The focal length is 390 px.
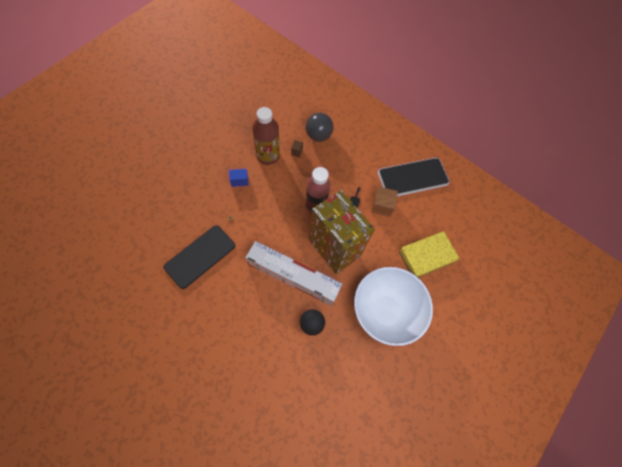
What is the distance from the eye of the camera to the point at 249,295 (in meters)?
0.776

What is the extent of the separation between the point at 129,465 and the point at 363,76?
1.767 m

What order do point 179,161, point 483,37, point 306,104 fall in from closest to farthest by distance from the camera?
point 179,161 → point 306,104 → point 483,37

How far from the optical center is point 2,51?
1.806 meters

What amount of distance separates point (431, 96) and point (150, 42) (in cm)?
130.6

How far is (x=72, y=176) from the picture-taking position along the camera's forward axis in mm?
856

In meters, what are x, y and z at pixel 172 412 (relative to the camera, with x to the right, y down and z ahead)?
(-0.247, 0.318, 0.689)

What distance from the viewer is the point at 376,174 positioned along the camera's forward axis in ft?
2.954

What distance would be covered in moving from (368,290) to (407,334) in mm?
111

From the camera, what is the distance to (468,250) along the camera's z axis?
0.840 m

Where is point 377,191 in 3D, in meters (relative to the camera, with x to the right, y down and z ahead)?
(0.144, -0.091, 0.834)

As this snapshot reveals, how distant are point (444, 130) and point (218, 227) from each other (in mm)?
1329

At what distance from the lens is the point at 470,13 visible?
2.080m

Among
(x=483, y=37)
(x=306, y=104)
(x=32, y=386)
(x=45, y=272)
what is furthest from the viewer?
(x=483, y=37)

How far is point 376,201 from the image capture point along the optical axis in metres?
0.823

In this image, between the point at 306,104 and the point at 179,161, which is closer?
the point at 179,161

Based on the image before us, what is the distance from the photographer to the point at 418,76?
1.887 metres

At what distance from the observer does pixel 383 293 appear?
787 mm

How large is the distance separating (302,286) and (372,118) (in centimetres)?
47.7

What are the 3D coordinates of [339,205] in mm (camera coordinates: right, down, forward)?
(52, -50, 694)

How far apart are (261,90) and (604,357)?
1.517m

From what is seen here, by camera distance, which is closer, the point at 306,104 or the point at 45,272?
the point at 45,272
